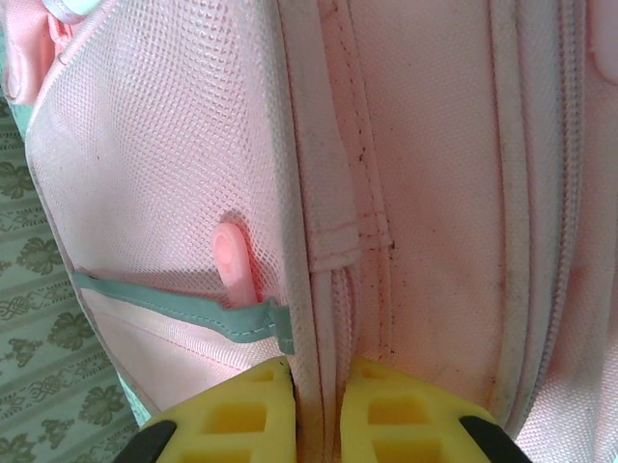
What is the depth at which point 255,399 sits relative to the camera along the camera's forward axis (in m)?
0.070

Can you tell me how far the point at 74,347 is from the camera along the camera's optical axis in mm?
647

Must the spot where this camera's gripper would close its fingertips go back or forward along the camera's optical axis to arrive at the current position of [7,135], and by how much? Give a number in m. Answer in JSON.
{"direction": "forward", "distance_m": 0.568}

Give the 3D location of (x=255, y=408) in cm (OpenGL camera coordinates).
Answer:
(-1.0, -3.3, -6.9)

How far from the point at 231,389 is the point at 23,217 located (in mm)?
751

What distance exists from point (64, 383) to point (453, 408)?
74.6 cm

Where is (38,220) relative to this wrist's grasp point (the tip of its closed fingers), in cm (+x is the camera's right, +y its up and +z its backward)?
(-48.5, 5.5, -56.6)

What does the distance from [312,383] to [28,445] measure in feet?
2.392

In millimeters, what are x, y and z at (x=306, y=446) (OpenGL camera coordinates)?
(-1, -41, -72)

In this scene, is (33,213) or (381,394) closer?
(381,394)

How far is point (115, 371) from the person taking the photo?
678 millimetres

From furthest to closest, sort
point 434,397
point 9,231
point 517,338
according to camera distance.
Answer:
point 9,231 → point 517,338 → point 434,397

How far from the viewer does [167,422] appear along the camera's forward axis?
6.2 centimetres

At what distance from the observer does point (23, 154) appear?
66.8cm

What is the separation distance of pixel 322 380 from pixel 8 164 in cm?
79.9

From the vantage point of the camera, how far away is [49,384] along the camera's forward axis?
2.004 ft

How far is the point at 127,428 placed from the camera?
0.668 meters

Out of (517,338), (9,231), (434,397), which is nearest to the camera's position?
(434,397)

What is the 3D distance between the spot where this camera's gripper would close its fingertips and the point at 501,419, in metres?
0.056

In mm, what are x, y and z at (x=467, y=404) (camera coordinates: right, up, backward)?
(28, -31, -66)

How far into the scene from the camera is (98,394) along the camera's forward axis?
65.2 centimetres

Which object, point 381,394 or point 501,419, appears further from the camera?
point 501,419

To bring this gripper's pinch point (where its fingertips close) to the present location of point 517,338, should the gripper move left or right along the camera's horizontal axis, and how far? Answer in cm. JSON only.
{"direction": "right", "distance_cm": 5.5}

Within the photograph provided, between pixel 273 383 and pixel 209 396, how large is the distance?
0.50 inches

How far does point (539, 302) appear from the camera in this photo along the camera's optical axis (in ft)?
0.335

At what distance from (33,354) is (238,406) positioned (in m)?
0.714

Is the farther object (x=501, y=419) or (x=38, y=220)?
(x=38, y=220)
